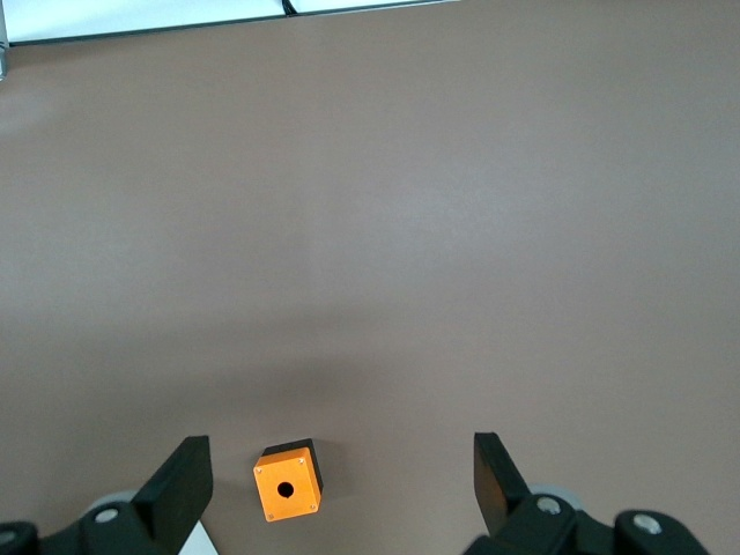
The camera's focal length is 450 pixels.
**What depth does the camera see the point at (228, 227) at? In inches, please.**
25.1 inches

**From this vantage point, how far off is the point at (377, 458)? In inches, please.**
25.8 inches

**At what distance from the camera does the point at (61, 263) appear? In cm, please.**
64.7 centimetres

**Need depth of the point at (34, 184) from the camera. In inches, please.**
25.2 inches

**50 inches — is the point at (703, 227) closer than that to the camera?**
yes

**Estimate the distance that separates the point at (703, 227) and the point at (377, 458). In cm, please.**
56.7 centimetres

